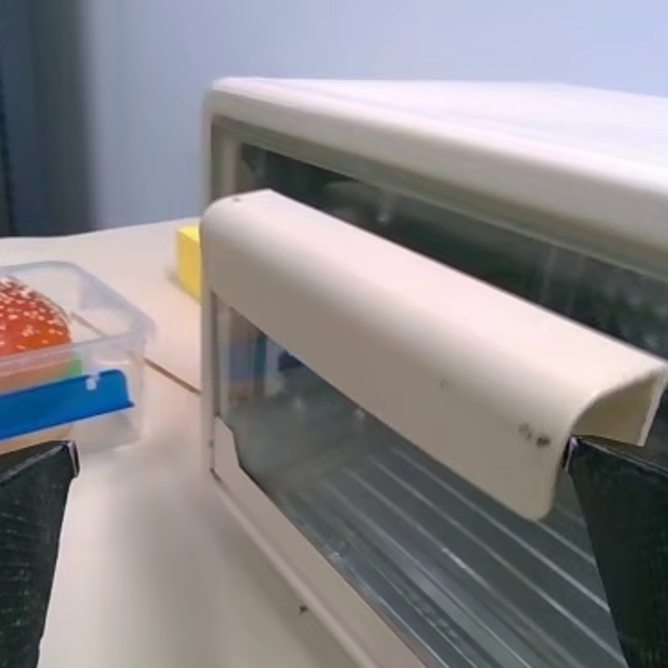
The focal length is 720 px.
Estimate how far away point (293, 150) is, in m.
0.213
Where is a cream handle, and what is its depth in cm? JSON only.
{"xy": [419, 350], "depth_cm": 12.3}
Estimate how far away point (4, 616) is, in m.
0.076
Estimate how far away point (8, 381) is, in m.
0.329
